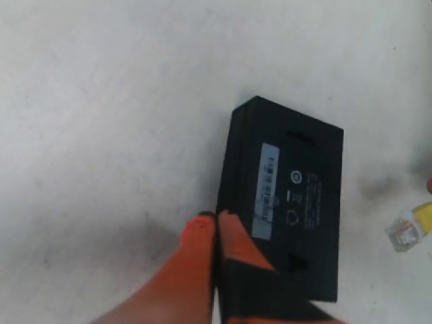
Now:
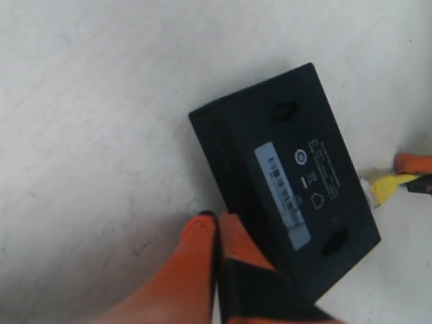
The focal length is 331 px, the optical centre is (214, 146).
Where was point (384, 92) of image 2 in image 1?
[370, 106]
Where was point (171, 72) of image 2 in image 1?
[172, 115]
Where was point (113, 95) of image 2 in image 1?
[125, 140]
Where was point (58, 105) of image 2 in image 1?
[82, 154]
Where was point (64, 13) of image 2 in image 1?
[82, 80]
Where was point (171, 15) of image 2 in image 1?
[168, 69]
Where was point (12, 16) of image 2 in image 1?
[42, 88]
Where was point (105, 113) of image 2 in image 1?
[120, 156]
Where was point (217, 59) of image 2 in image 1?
[209, 98]
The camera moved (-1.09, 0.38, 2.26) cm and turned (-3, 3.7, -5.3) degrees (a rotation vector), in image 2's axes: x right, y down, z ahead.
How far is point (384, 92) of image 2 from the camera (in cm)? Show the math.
In image 1: (370, 106)
Lens distortion: small
Without the rotation = (370, 106) rotated by (3, -3.7, 5.3) degrees = (349, 103)
Disparity in x = 349 − 384 = -35 px
Pixels from centre = 349 − 214 = 135 px
Depth = (focal length × move right − pixels from centre × move ahead) ÷ disparity = (331 × (-1.09) − 135 × 2.26) ÷ (-35) = (-360.79 − 305.1) ÷ (-35) = -665.89 ÷ (-35) = 19.0 cm
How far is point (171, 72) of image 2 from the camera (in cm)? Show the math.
In image 1: (172, 115)
Lens distortion: small
Without the rotation = (172, 115) rotated by (3, -3.7, 5.3) degrees = (154, 92)
Disparity in y = 92 − 72 = 20 px
Pixels from centre = 92 − 146 = -54 px
Depth = (focal length × move down − pixels from centre × move ahead) ÷ disparity = (331 × 0.38 − (-54) × 2.26) ÷ 20 = (125.78 − (-122.04)) ÷ 20 = 247.82 ÷ 20 = 12.4 cm
